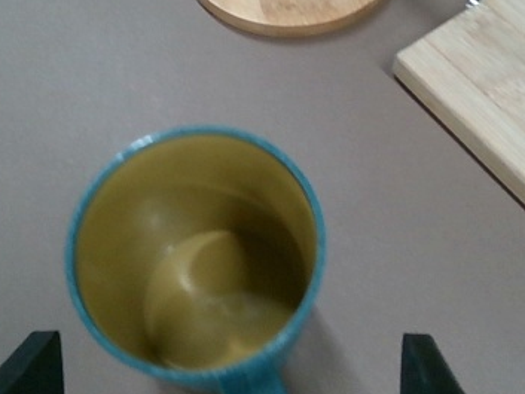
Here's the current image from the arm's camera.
Operator: How far do the fingertips need to slide left or right to match up with the cup at pixel (195,254) (cm)?
Robot: Left: 2.5 cm.
Operator: Estimate depth: the cup at pixel (195,254). (Unit: cm)
Robot: About 27.6 cm.
